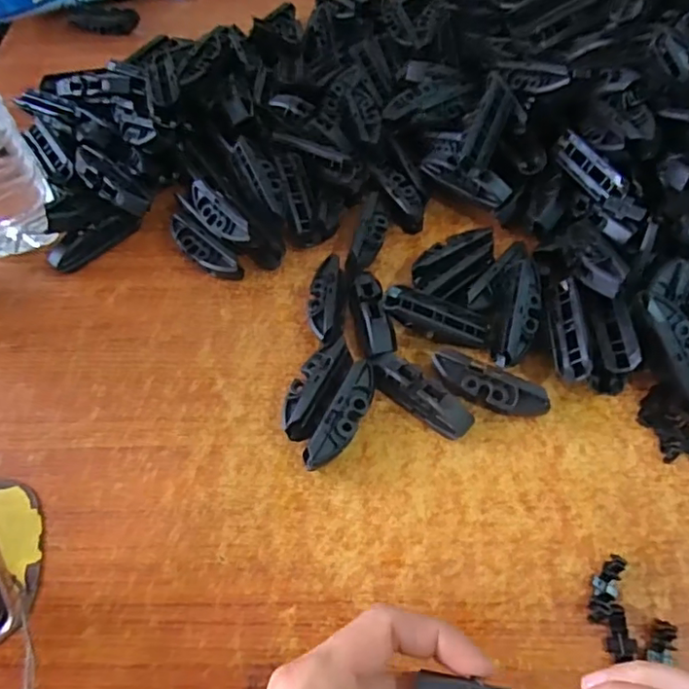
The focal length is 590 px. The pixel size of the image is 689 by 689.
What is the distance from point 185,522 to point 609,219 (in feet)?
1.047

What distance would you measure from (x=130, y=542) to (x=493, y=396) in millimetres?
217

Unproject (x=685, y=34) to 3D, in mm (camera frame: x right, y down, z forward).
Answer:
(220, -200, 378)

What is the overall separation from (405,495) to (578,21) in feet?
1.195

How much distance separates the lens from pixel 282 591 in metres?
0.298

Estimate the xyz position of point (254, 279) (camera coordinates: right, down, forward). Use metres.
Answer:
(-0.064, -0.046, 0.416)

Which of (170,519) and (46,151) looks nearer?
(170,519)

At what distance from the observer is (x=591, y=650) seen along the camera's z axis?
27.9cm

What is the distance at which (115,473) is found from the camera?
1.094ft

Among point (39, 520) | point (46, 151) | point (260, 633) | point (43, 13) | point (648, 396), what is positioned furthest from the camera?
point (43, 13)

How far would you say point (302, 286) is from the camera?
1.355ft

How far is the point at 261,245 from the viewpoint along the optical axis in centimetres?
40.5

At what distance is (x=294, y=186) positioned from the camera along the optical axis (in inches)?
17.06

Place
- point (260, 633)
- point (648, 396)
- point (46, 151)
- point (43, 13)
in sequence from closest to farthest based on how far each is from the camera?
point (260, 633) → point (648, 396) → point (46, 151) → point (43, 13)

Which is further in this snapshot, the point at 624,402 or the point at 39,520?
the point at 624,402

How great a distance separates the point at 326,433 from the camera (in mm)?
326

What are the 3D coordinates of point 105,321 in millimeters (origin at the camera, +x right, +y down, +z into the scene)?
(-163, -16, 398)

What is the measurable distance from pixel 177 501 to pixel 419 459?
0.138 metres

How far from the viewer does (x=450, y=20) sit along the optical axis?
20.68 inches

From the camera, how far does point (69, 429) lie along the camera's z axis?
1.150ft

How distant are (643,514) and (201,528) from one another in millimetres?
238

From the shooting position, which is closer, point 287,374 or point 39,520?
point 39,520

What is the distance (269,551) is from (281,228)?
21.8 cm
